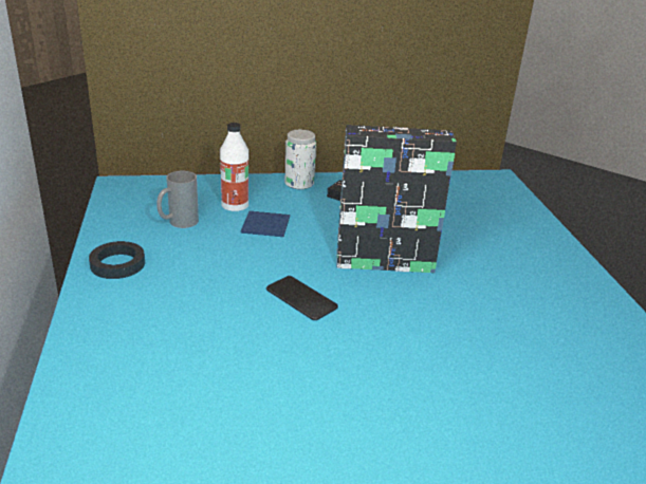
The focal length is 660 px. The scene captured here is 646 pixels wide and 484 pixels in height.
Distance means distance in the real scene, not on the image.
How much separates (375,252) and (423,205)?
0.144 meters

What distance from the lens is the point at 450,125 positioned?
192.5 cm

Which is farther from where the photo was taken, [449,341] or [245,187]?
[245,187]

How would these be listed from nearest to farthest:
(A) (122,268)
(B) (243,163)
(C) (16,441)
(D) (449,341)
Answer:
(C) (16,441) → (D) (449,341) → (A) (122,268) → (B) (243,163)

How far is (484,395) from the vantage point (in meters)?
1.105

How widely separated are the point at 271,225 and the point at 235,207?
0.120 metres

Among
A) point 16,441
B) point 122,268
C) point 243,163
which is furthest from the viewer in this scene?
point 243,163

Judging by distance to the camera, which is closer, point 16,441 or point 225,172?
point 16,441

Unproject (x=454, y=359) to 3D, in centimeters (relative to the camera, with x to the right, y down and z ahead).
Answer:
(23.3, 20.9, 118.0)

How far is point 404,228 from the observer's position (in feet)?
4.486

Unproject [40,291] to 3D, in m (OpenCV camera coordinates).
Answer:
(-0.734, 0.128, 1.729)

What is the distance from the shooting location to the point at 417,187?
4.329 ft

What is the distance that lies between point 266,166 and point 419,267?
2.185 feet

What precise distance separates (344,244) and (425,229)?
0.171 metres

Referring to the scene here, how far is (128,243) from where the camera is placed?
4.637 ft

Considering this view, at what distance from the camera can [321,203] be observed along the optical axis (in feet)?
5.496

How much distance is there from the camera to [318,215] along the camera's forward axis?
1621 mm

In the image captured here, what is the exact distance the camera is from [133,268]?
1.349 meters

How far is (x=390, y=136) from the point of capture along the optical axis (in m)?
1.272

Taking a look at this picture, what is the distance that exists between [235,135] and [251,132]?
1.011ft

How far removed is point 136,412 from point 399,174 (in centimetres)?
65.2

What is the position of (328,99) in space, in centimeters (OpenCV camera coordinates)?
(1.5, -39.2, 182.8)

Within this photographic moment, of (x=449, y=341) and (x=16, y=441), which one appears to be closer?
(x=16, y=441)
